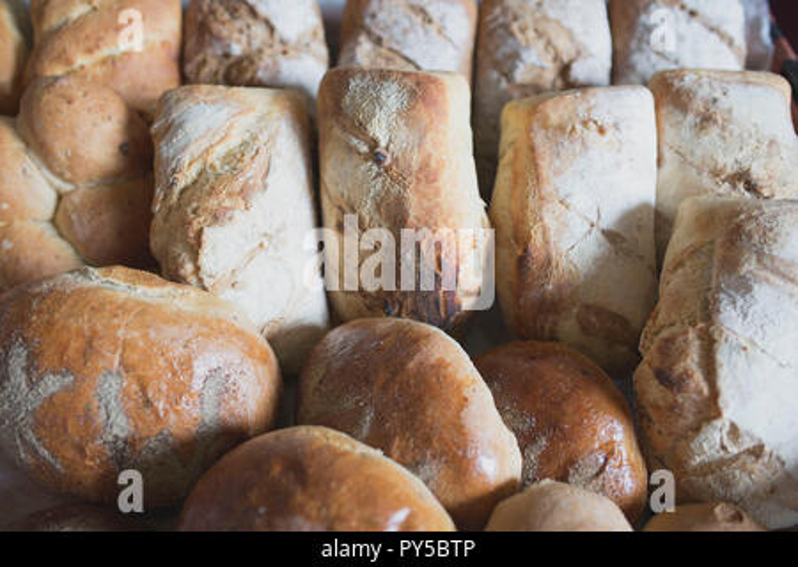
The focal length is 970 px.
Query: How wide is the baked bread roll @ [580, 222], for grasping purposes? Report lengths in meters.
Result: 0.107 m
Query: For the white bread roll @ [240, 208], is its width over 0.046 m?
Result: Yes
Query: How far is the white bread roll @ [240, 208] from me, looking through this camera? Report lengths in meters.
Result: 0.629 m
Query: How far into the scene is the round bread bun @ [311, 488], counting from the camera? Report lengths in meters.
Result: 0.489 m
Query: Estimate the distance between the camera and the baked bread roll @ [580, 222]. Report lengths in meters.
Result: 0.644 m
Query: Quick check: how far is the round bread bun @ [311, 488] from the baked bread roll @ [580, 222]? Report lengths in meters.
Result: 0.268 m
